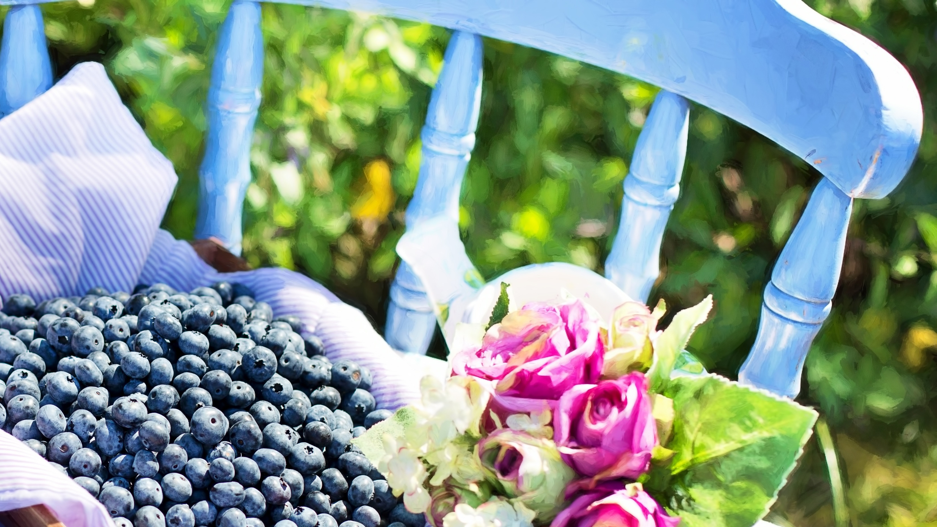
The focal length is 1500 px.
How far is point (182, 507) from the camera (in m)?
0.758
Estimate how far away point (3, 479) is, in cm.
70.4
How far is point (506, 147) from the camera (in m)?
1.248
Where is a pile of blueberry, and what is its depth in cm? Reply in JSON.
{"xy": [196, 443], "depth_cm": 78.7}
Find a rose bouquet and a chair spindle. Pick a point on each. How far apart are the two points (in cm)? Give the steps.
Rose bouquet: pixel (586, 457), depth ≈ 68.4 cm
Chair spindle: pixel (438, 181), depth ≈ 96.9 cm
Difference in the image plane ≈ 17.5 cm
Depth difference = 96.9 - 68.4 = 28.5 cm
Straight-line distance = √(difference in the image plane² + depth difference²) = √(17.5² + 28.5²) = 33.4 cm
